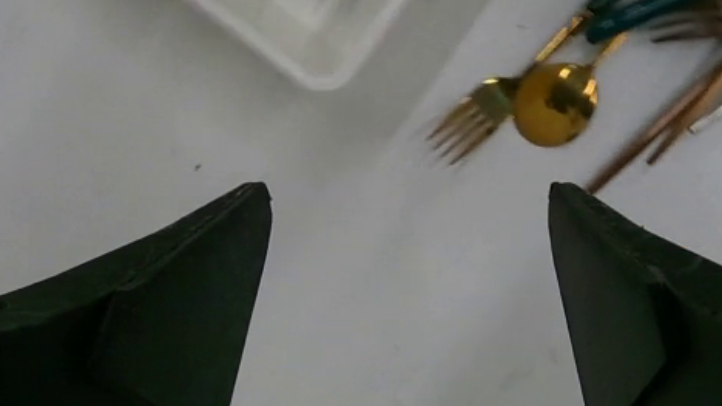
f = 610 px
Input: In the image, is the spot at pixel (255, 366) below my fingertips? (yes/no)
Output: yes
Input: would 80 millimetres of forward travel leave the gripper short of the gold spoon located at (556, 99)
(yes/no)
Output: yes
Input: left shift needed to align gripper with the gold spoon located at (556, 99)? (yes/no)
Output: no
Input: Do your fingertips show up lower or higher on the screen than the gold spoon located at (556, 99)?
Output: lower
